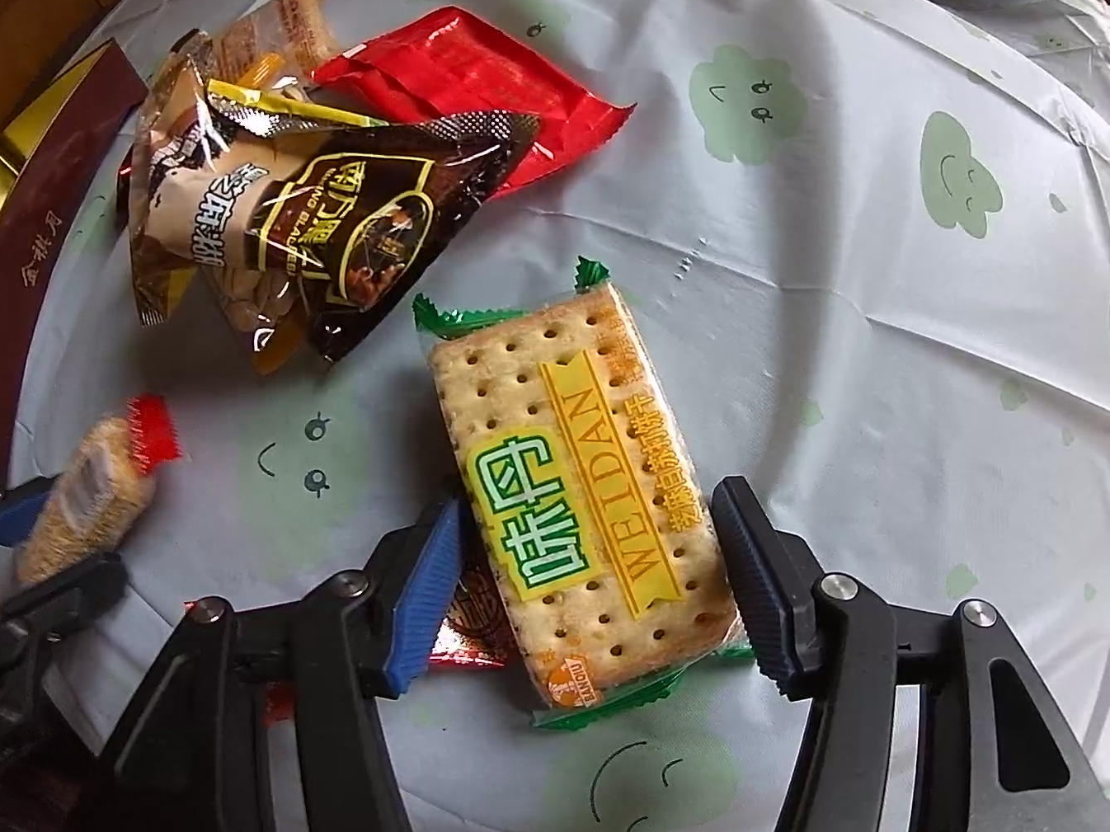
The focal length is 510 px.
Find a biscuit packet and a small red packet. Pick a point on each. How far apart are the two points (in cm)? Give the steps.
Biscuit packet: pixel (602, 549), depth ≈ 9.6 cm
Small red packet: pixel (441, 65), depth ≈ 14.8 cm
Gap across the image ≈ 14.7 cm
Depth gap = 14.8 - 9.6 = 5.2 cm
Total distance = √(gap across the image² + depth gap²) = √(14.7² + 5.2²) = 15.6 cm
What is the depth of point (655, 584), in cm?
9.3
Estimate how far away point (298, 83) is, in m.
0.157
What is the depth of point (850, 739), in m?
0.041
